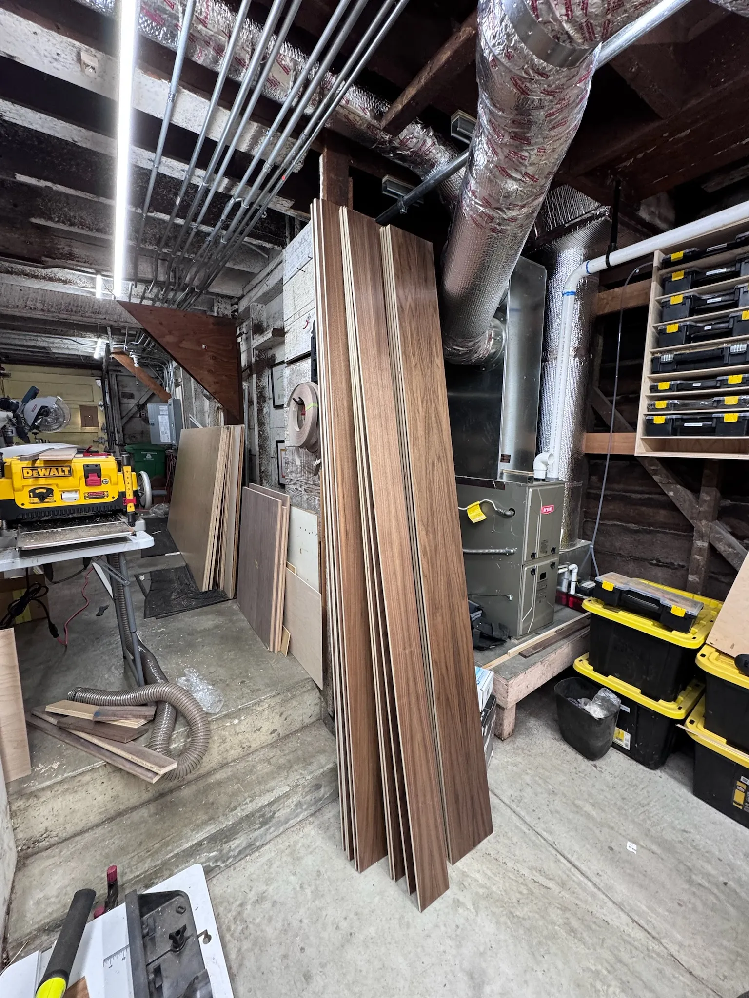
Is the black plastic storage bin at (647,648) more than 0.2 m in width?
yes
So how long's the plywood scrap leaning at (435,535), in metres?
2.38 m
